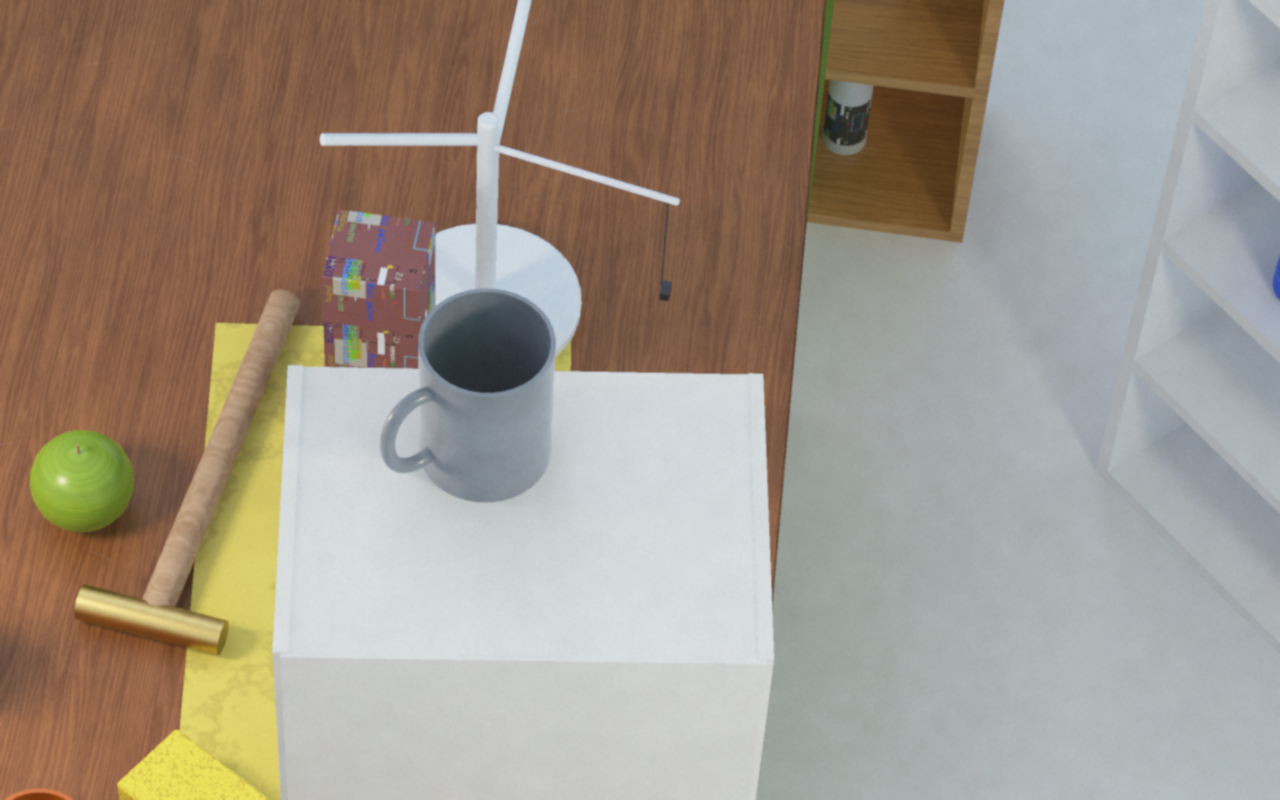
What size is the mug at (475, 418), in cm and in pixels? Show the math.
Actual size ≈ 13.6 cm
Endpoints: (447, 492), (522, 296)
Size in the image = √((522 − 447)² + (492 − 296)²) = 210 px
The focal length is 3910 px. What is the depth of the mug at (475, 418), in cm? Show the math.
Depth = focal length × actual size / size in the image = 3910 × 13.6 / 210 = 253.2 cm
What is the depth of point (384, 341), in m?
2.88
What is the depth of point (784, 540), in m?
3.90
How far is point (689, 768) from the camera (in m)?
2.50
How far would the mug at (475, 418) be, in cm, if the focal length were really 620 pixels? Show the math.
Depth = focal length × actual size / size in the image = 620 × 13.6 / 210 = 40.2 cm
